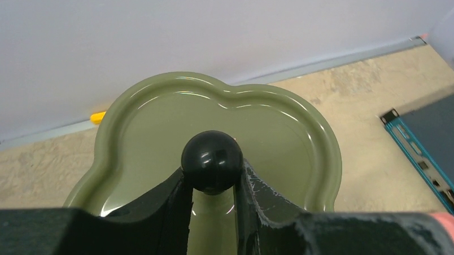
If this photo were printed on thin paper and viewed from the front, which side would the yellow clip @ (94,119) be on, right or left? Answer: left
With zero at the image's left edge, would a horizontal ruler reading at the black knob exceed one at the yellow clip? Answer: yes
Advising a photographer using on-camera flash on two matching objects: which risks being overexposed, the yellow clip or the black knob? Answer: the black knob
